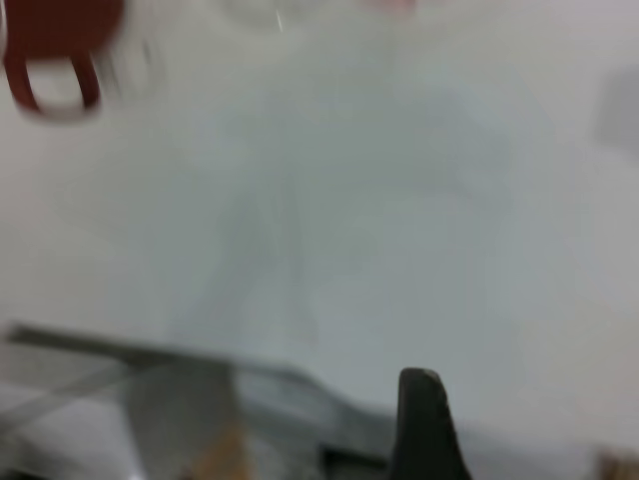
Between pixel (92, 186) and pixel (359, 248), the one that comes first in depth is pixel (359, 248).
Pixel (423, 144) sits 33.5 cm from the camera.
Relative to the camera, pixel (518, 441) sits at a depth of 39.5 cm.
The photo places pixel (43, 432) at a depth of 62.1 cm.
Looking through the camera, pixel (510, 289) is about 35.1 cm away.
The distance from the camera to pixel (433, 407) comes out to 10.5 cm.
A straight line from pixel (423, 144) to pixel (518, 441) would be 20.4 cm long.
The distance separating pixel (510, 289) and pixel (92, 186) is roughly 31.6 cm.
